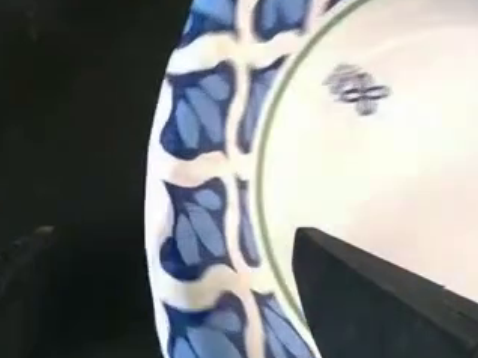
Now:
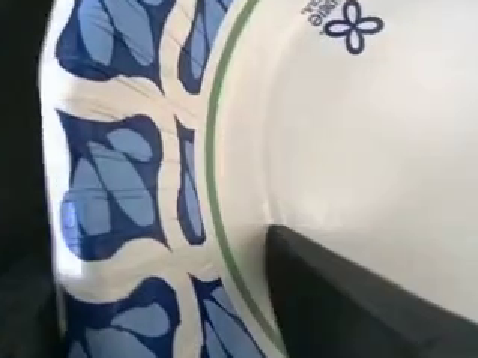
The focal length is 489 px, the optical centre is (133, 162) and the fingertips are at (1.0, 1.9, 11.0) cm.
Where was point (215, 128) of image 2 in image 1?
[262, 174]
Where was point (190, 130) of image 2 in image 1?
[244, 180]
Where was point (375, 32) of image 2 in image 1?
[381, 97]
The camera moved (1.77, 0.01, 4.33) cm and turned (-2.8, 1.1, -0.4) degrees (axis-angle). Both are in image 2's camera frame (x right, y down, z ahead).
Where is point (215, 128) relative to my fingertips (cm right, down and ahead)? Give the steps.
Match in image 1: (262, 174)
Lens distortion: small
Corrected for the turn = (262, 174) rotated by (2.8, -1.1, 0.4) degrees = (252, 151)
Disparity in x = 252 − 215 = 37 px
Pixels from centre = 252 − 133 = 119 px
Depth = (focal length × move right − pixels from centre × move ahead) ÷ disparity = (489 × 1.77 − 119 × 4.33) ÷ 37 = (865.53 − 515.27) ÷ 37 = 350.26 ÷ 37 = 9.5 cm
Right of the camera = (x − centre x) × depth ÷ focal length = (215 − 133) × 9.5 ÷ 489 = 1.6 cm
Down from the camera = (y − centre y) × depth ÷ focal length = (128 − 162) × 9.5 ÷ 489 = -0.7 cm
From the fingertips = (right, down, depth) − fingertips = (1.6, -0.7, 9.5) − (1.0, 1.9, 11.0) = (0.6, -2.6, -1.5) cm
Between the fingers? no
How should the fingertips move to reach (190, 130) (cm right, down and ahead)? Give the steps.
Match in image 1: (244, 180)
Lens distortion: small
Corrected for the turn = (244, 180) rotated by (2.8, -1.1, 0.4) degrees = (234, 157)
Disparity in x = 234 − 190 = 44 px
Pixels from centre = 234 − 133 = 101 px
Depth = (focal length × move right − pixels from centre × move ahead) ÷ disparity = (489 × 1.77 − 101 × 4.33) ÷ 44 = (865.53 − 437.33) ÷ 44 = 428.2 ÷ 44 = 9.7 cm
Right of the camera = (x − centre x) × depth ÷ focal length = (190 − 133) × 9.7 ÷ 489 = 1.1 cm
Down from the camera = (y − centre y) × depth ÷ focal length = (130 − 162) × 9.7 ÷ 489 = -0.6 cm
From the fingertips = (right, down, depth) − fingertips = (1.1, -0.6, 9.7) − (1.0, 1.9, 11.0) = (0.1, -2.5, -1.3) cm
Between the fingers? no
